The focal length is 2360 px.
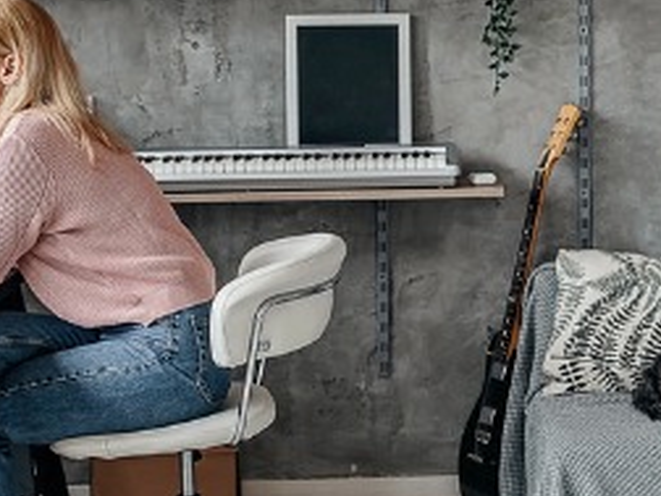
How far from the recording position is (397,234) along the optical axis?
5.45m

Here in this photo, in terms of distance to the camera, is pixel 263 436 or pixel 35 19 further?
pixel 263 436

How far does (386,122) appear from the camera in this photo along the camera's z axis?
17.5 feet

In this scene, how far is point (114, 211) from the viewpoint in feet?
13.4

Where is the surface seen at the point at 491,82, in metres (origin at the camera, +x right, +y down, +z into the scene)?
(0.37, -0.37, 5.34)

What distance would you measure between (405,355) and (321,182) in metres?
0.64

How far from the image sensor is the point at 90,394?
13.3 feet

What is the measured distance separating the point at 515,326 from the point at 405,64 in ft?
2.11

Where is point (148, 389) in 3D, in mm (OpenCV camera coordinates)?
(-310, 242, 4059)

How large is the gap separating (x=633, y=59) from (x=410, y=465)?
43.0 inches

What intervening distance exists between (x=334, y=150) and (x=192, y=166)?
1.01 ft

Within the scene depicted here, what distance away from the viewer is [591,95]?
17.5 ft

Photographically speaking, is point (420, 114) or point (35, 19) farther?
point (420, 114)

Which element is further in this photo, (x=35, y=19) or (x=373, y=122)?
(x=373, y=122)

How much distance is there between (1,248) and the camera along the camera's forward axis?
3976mm

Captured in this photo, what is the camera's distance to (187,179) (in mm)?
5088

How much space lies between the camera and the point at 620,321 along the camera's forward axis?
5.03 m

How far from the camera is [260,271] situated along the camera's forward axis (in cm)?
399

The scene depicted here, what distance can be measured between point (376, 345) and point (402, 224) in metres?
0.29

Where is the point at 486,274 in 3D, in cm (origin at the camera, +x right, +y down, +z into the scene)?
(36, 6, 545)

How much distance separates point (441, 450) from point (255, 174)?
0.90 m
